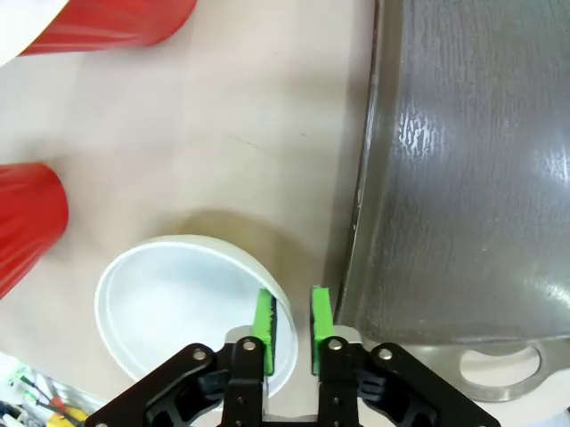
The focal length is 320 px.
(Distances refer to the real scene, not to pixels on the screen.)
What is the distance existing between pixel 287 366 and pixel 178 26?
19.5 centimetres

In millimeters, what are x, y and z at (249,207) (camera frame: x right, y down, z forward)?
(-20, -7, 179)

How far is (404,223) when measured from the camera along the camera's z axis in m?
0.171

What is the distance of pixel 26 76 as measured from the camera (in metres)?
0.160

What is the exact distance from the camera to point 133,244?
0.195 metres

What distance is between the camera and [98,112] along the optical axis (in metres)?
0.167

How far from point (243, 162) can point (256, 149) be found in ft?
0.033

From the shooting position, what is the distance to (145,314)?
197 millimetres

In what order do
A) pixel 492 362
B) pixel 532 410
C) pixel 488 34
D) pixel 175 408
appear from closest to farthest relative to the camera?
pixel 175 408 → pixel 488 34 → pixel 492 362 → pixel 532 410

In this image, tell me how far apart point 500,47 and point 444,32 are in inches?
1.39

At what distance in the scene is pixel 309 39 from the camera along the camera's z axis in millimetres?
145

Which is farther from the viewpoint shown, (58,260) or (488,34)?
(58,260)

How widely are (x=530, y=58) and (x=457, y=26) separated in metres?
0.051

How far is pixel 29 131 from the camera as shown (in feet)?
0.571

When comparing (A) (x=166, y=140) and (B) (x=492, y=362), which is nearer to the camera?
(A) (x=166, y=140)

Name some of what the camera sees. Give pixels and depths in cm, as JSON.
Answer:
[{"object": "bowl", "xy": [177, 299], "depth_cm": 19.8}]

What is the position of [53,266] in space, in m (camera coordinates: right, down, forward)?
(-0.186, 0.037, 0.211)

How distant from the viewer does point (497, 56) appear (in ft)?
0.437
